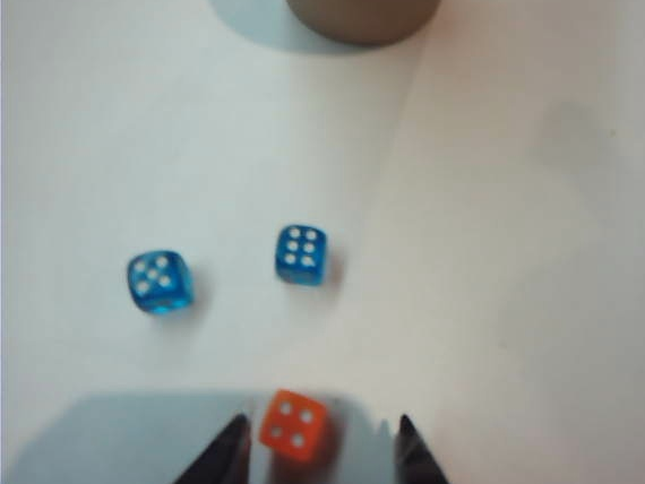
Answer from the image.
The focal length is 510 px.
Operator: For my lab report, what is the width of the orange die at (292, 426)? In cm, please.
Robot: 1.3
